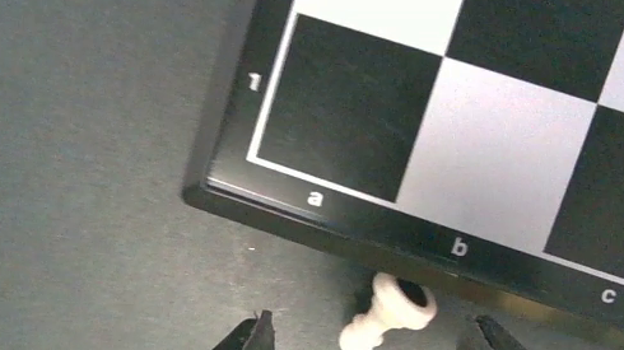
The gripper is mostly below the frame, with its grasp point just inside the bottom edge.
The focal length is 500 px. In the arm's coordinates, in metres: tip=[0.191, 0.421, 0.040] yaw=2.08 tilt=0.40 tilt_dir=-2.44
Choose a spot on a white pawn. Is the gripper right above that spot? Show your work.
White pawn: at (401, 303)
Spot straight below the gripper: (373, 310)
Error right in the picture ≈ 0.006 m
Error up in the picture ≈ 0.003 m
Picture right, in the arm's axes = (cos(yaw), sin(yaw)) = (cos(2.08), sin(2.08)) = (-0.487, 0.873)
Picture up, in the arm's axes = (-sin(yaw), cos(yaw)) = (-0.873, -0.487)
Move = error right · picture right + error up · picture up = 0.006 · (-0.487, 0.873) + 0.003 · (-0.873, -0.487) = (-0.006, 0.004) m
Target = tip + move = (0.191, 0.421) + (-0.006, 0.004) = (0.185, 0.425) m
Distance to move = √((-0.006)² + 0.004²) = 0.007 m
Lined up (within 0.02 m)? 0.007 < 0.02, so yes
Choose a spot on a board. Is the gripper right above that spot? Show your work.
Board: at (498, 80)
Spot straight below the gripper: (373, 310)
Error right in the picture ≈ 0.025 m
Error up in the picture ≈ 0.051 m
Picture right, in the arm's axes = (cos(yaw), sin(yaw)) = (cos(2.08), sin(2.08)) = (-0.487, 0.873)
Picture up, in the arm's axes = (-sin(yaw), cos(yaw)) = (-0.873, -0.487)
Move = error right · picture right + error up · picture up = 0.025 · (-0.487, 0.873) + 0.051 · (-0.873, -0.487) = (-0.057, -0.003) m
Target = tip + move = (0.191, 0.421) + (-0.057, -0.003) = (0.134, 0.418) m
Distance to move = √((-0.057)² + (-0.003)²) = 0.057 m
Lined up (within 0.02 m)? 0.057 ≥ 0.02, so no
